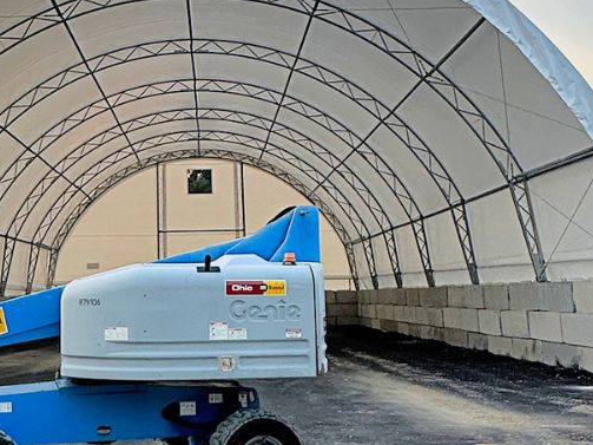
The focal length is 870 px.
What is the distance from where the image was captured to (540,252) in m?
18.1

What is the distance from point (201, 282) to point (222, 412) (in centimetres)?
130

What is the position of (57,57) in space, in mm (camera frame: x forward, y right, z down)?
(18622, -5309, -3659)

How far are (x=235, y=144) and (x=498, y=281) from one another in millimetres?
14431

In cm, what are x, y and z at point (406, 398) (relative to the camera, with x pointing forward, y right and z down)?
(1386, 165, 267)

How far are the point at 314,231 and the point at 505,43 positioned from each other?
854cm

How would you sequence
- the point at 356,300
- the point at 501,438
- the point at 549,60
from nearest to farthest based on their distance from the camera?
the point at 501,438 → the point at 549,60 → the point at 356,300

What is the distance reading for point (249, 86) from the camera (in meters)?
24.3

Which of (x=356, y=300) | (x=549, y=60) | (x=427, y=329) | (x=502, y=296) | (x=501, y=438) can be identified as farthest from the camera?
(x=356, y=300)

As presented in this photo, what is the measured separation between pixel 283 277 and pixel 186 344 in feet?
2.86

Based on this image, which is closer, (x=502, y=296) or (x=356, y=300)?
(x=502, y=296)

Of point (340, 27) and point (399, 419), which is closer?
point (399, 419)

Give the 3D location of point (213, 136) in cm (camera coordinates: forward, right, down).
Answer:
(3202, -306, -320)

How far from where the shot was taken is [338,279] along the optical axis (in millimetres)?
36280

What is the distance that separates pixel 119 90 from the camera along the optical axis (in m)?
23.3

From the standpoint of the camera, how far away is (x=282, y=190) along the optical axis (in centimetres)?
3595

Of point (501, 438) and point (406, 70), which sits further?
point (406, 70)

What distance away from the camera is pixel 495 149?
1839 cm

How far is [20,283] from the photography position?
31.8m

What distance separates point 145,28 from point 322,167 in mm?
13317

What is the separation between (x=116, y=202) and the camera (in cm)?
3532

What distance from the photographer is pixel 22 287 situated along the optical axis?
31.9 m

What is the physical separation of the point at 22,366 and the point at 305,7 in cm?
986
